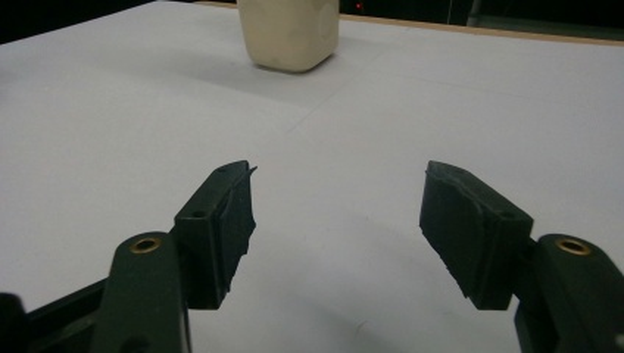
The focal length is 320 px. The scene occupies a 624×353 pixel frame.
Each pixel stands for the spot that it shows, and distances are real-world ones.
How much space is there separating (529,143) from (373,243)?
137mm

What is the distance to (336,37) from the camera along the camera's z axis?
1.085ft

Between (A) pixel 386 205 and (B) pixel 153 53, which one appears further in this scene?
(B) pixel 153 53

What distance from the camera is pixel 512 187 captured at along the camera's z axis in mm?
181

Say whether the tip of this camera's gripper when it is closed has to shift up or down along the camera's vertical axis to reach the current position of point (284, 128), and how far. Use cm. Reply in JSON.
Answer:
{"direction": "up", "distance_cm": 4.3}

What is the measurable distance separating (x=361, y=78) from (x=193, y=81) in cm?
16.6

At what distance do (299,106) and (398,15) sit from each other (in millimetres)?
1528

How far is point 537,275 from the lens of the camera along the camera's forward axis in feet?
0.209

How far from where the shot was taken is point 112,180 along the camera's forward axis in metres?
0.209

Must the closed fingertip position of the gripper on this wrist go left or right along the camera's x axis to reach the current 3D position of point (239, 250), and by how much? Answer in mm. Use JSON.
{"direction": "left", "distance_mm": 29}

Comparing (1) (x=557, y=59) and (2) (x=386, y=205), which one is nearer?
(2) (x=386, y=205)

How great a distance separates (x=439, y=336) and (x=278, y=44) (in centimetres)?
26.7

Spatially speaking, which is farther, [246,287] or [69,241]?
[69,241]

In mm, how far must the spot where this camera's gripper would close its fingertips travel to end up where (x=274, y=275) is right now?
59

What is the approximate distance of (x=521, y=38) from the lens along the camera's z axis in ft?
1.172

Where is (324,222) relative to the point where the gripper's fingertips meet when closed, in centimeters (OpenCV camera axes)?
(-0.2, 1.8, 5.8)

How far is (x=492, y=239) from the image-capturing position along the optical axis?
0.070 m

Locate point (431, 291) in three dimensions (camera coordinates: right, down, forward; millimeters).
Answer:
(52, 50, 137)

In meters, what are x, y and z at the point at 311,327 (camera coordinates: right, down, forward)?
(0.000, 0.061, 0.129)

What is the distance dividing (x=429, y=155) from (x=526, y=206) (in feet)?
0.203

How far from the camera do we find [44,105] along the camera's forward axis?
0.986ft

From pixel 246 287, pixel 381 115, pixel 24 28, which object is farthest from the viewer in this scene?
pixel 24 28

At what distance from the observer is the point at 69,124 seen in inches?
10.59

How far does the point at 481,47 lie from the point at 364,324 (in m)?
0.336

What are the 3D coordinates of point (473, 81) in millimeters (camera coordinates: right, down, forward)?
(145, -85, 285)

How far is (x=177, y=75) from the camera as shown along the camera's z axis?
0.336m

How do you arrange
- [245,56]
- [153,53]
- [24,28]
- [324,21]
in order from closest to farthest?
[324,21] < [245,56] < [153,53] < [24,28]
